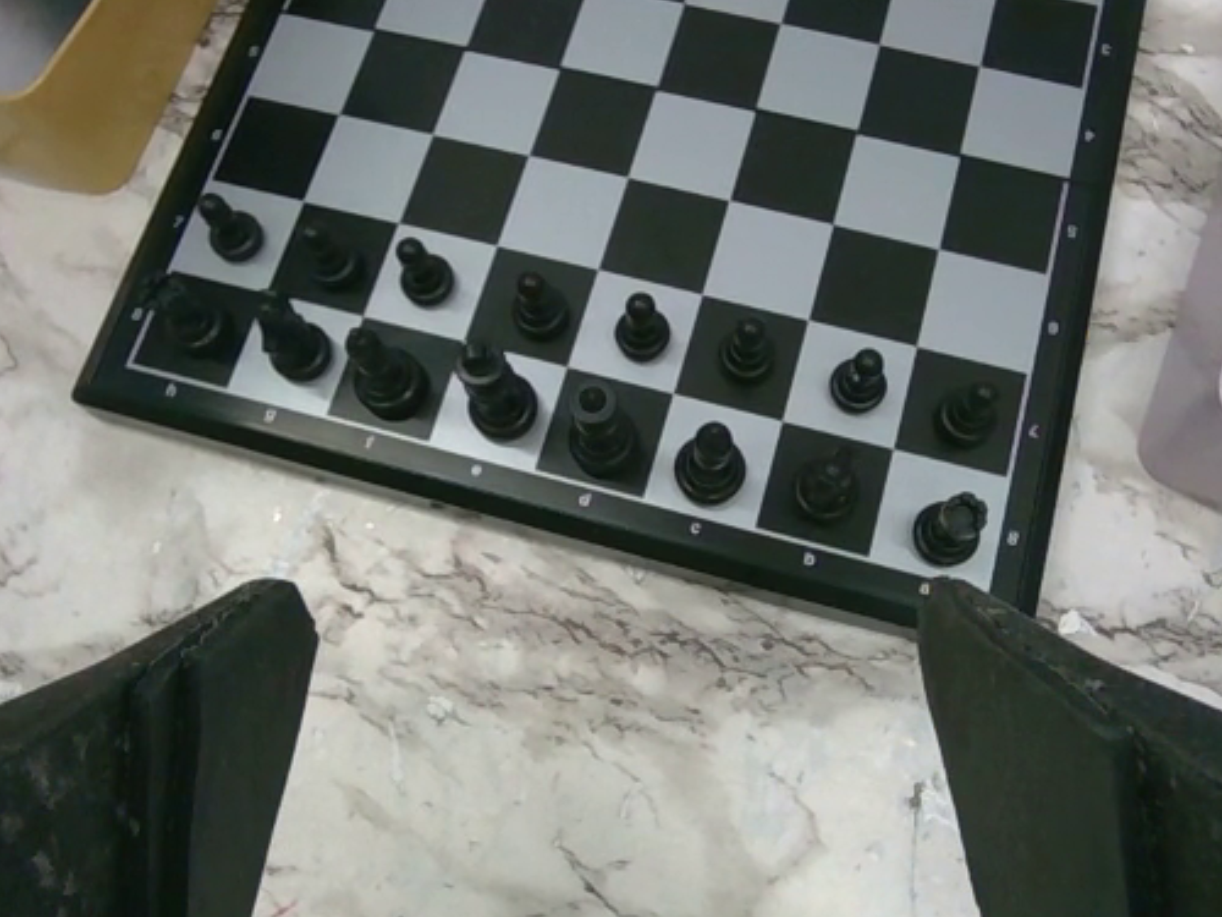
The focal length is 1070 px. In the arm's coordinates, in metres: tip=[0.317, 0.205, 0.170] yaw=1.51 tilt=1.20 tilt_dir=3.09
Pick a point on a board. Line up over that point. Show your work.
Board: pixel (614, 89)
Spot straight below the gripper: (652, 716)
Error right in the image ≈ -0.008 m
Error up in the image ≈ 0.189 m
Image right, in the arm's axes = (cos(yaw), sin(yaw)) = (cos(1.51), sin(1.51)) = (0.061, 0.998)
Image up, in the arm's axes = (-sin(yaw), cos(yaw)) = (-0.998, 0.061)
Move = error right · image right + error up · image up = -0.008 · (0.061, 0.998) + 0.189 · (-0.998, 0.061) = (-0.189, 0.004) m
Goal = tip + move = (0.317, 0.205) + (-0.189, 0.004) = (0.128, 0.209) m
Distance to move = √((-0.189)² + 0.004²) = 0.189 m
Lined up before the move (within 0.02 m)? 0.189 ≥ 0.02, so no
